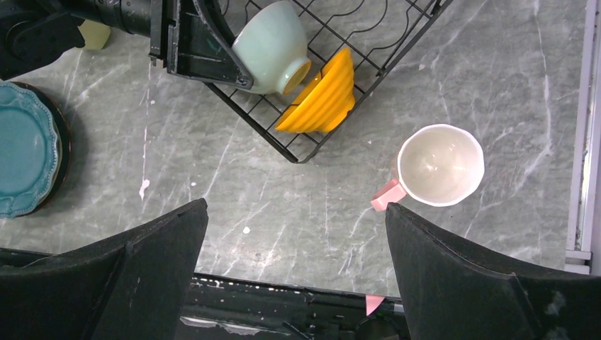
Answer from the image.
Question: Which sideways direction, left or right, would not bring the gripper nearer to the pink mug as the camera sees it?
Answer: left

Question: Suppose the lens faces south horizontally: is the pink mug more to the east or west of the image centre?
Answer: west

